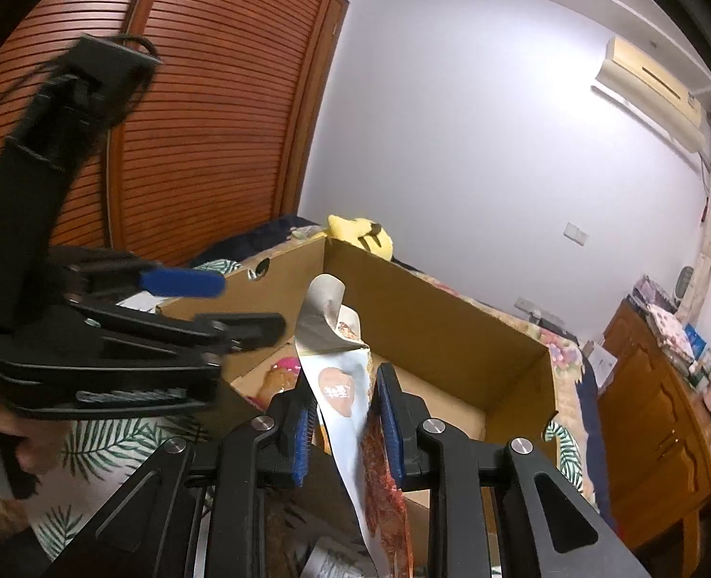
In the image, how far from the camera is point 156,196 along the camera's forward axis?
0.64 metres

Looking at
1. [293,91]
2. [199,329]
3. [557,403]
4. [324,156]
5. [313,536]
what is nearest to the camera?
[199,329]

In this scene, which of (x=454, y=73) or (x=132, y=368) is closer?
(x=132, y=368)

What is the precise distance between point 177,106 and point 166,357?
31.58 inches

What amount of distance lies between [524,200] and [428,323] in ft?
5.56

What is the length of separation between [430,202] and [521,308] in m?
0.98

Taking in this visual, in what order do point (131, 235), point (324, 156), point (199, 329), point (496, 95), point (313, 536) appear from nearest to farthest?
point (199, 329) < point (313, 536) < point (131, 235) < point (496, 95) < point (324, 156)

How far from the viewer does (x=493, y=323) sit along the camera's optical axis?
298 millimetres

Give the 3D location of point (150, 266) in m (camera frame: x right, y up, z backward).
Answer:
(-0.120, 0.014, -0.141)

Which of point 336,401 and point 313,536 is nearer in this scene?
point 336,401

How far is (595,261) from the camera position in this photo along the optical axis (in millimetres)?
1464

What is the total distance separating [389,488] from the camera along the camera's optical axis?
9.9cm

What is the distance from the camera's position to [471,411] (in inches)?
13.08

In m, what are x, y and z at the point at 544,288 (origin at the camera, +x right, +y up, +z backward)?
(1.296, 0.011, -1.709)

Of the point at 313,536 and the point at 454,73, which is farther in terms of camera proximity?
the point at 454,73

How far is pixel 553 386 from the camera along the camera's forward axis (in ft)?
0.71

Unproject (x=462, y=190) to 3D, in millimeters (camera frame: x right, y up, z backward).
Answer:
(696, 641, -1735)

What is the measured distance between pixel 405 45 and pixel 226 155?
157.9cm

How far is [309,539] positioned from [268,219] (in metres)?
1.16

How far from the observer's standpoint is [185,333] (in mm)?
93

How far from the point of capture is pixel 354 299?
1.226 feet

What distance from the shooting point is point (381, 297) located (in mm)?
355

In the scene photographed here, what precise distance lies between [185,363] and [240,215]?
103.6cm
